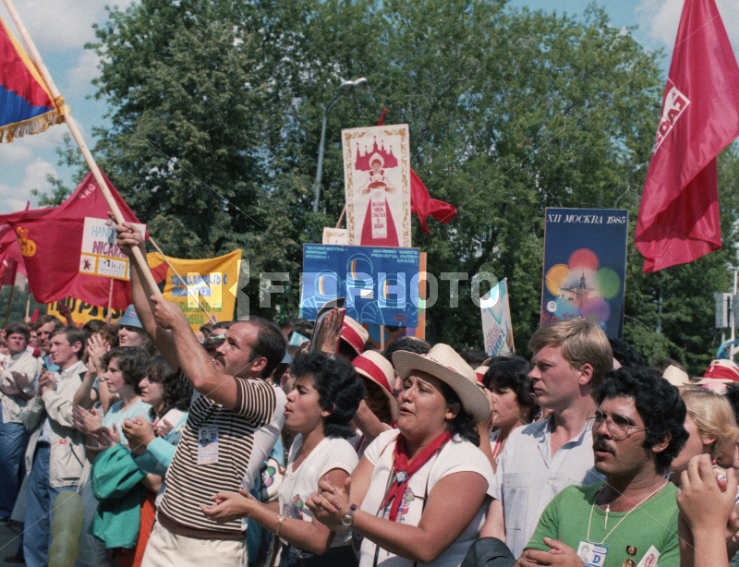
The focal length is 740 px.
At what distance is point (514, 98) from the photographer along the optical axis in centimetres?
538

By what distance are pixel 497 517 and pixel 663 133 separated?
3.97 m

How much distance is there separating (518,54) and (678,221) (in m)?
1.76

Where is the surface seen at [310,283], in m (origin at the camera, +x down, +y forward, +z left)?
(0.00, 6.37, 0.51)

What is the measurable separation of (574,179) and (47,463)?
15.2 feet

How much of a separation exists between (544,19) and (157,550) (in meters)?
4.29

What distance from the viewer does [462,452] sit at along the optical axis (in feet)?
8.76

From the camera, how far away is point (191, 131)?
485 centimetres

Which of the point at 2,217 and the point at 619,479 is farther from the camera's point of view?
the point at 2,217

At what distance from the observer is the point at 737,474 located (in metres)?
2.42

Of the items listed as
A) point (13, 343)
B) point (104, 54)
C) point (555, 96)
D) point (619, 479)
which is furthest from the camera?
point (13, 343)

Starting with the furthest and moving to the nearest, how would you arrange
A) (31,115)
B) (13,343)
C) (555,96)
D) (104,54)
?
(13,343), (555,96), (104,54), (31,115)

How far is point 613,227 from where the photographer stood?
5.15 m

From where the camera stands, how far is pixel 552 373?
3081 millimetres

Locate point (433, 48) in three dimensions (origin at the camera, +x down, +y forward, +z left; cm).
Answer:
(-169, 535, -46)

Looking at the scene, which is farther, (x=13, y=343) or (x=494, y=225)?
(x=13, y=343)

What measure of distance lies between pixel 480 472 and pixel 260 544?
1404mm

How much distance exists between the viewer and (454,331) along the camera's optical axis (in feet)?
28.8

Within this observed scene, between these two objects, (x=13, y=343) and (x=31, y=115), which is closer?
(x=31, y=115)

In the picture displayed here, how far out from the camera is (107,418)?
4.41m

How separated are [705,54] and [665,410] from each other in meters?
3.96

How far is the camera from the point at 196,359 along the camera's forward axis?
2.76 meters

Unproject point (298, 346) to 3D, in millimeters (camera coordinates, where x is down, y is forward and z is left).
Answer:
(497, 5758, 555)
